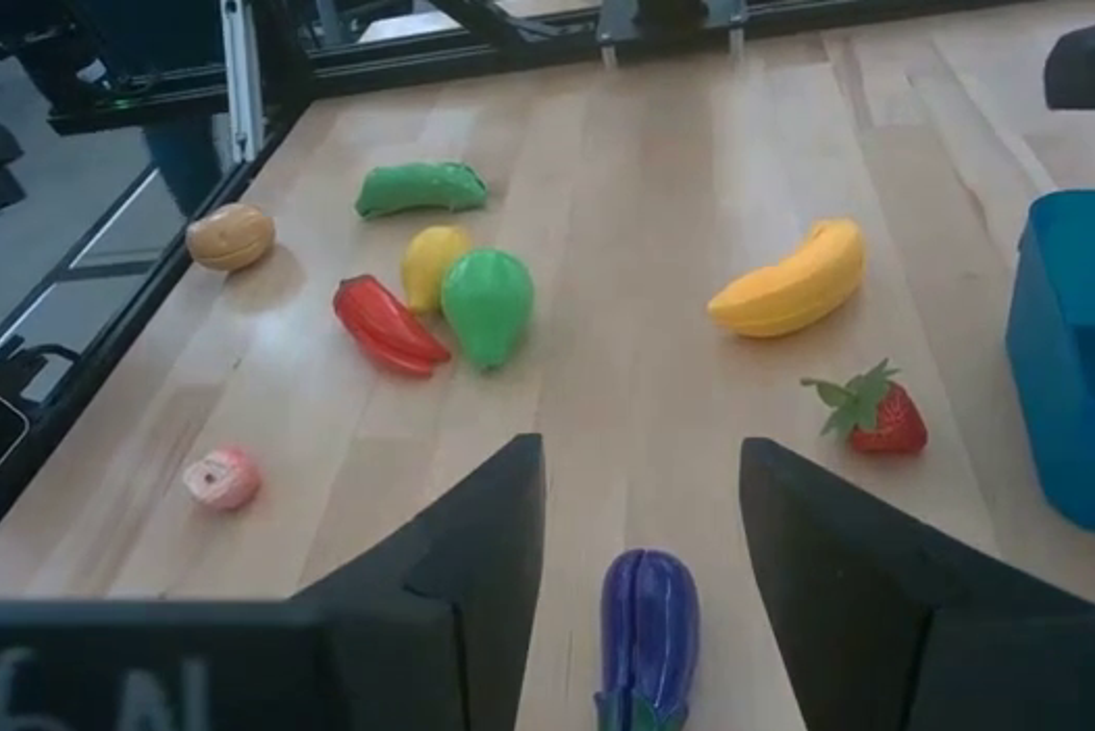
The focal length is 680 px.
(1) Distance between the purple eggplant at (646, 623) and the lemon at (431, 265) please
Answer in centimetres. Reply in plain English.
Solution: Somewhere around 23.4 cm.
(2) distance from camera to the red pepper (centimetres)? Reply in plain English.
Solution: The camera is 37.0 cm from the red pepper.
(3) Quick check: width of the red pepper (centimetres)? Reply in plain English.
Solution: Just about 3.4 cm.
